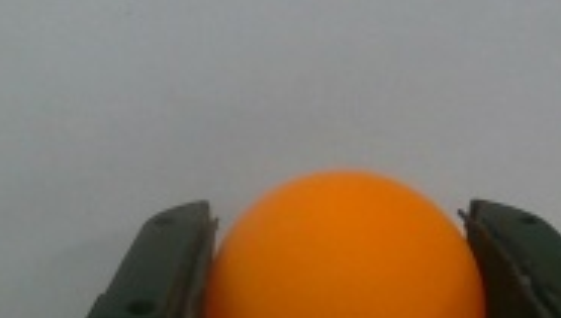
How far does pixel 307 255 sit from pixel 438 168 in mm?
81

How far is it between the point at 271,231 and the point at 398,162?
0.247 ft

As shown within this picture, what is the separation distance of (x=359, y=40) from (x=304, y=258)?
0.357 feet

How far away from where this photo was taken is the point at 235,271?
79 millimetres

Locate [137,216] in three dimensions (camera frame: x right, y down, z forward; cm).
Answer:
(-2.9, 1.2, 13.2)

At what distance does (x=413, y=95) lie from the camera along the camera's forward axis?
0.530ft

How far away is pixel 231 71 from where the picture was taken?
0.529 feet

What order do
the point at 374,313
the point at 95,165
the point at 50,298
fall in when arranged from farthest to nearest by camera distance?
1. the point at 95,165
2. the point at 50,298
3. the point at 374,313

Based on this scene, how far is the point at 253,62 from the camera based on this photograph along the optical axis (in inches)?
6.45

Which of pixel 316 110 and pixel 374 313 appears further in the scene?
pixel 316 110

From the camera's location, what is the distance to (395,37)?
17.5 centimetres

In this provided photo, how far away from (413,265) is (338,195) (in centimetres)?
1.2

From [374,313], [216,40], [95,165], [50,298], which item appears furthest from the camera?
[216,40]

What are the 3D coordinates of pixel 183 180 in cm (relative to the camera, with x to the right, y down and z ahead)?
(-2.0, 0.5, 13.9)

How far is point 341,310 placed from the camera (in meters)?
0.072

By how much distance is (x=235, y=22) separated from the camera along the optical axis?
17.3 cm

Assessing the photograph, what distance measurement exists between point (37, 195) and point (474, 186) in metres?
0.092

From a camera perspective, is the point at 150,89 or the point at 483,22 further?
the point at 483,22

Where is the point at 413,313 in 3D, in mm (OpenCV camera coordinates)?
(15, 18, 74)

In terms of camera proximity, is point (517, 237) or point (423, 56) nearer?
point (517, 237)

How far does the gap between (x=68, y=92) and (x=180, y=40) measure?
0.102 ft

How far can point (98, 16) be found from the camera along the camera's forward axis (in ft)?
0.557

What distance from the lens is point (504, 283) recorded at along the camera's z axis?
77 millimetres
